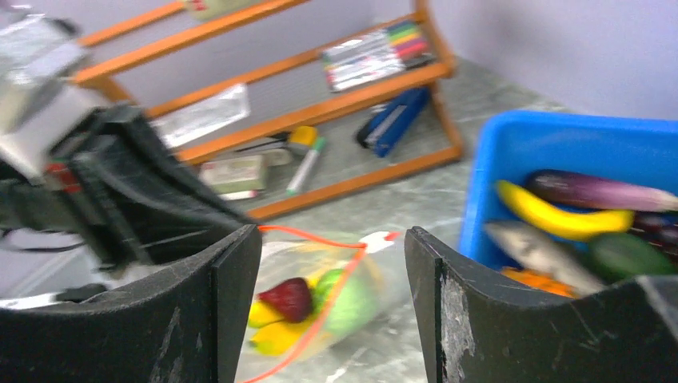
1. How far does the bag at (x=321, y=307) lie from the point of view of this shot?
Roughly 38.7 cm.
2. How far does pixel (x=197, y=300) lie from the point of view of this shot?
Roughly 8.7 cm.
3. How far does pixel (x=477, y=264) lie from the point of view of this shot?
Roughly 9.4 cm.
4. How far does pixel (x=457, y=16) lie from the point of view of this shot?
Roughly 63.2 cm.
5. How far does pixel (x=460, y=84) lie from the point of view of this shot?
Roughly 64.5 cm.
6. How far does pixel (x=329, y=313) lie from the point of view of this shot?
Roughly 37.5 cm.
